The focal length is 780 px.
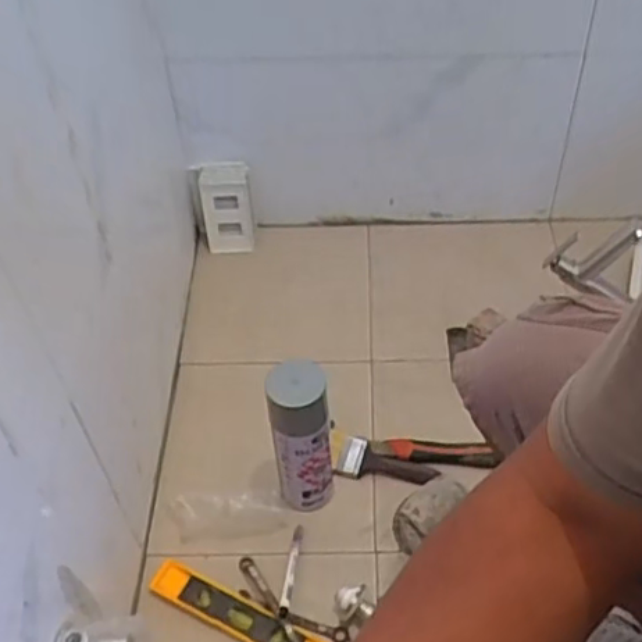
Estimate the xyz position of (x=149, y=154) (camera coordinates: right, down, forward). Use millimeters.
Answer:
(-264, -255, 1244)

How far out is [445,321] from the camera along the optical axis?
130.1cm

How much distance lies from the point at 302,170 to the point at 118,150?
27.9 cm

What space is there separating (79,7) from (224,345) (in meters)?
0.49

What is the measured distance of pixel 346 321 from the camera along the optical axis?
4.055 ft

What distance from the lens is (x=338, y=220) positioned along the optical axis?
51.65 inches

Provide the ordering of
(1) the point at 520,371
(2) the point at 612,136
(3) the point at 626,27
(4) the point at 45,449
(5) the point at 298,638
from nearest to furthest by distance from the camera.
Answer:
(1) the point at 520,371
(4) the point at 45,449
(5) the point at 298,638
(3) the point at 626,27
(2) the point at 612,136

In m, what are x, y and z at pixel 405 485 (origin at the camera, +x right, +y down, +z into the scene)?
(0.104, 0.203, 0.941)

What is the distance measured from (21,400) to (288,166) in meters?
0.73

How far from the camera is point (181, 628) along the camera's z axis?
2.722ft

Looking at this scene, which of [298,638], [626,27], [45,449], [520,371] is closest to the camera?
[520,371]

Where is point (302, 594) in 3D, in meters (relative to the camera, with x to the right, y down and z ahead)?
(-0.021, 0.302, 0.841)

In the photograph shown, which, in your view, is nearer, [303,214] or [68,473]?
[68,473]

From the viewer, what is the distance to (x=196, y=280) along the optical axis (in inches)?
49.07

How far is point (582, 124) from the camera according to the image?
3.917 ft

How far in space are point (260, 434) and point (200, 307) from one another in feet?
0.91

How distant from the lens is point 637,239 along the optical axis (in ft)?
3.23

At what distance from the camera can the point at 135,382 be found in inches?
36.18

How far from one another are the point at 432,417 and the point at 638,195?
55.3cm

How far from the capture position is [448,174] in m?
1.25

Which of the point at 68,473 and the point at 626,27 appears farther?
the point at 626,27

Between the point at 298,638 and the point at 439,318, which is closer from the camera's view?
the point at 298,638

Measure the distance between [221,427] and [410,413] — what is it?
25.3 centimetres
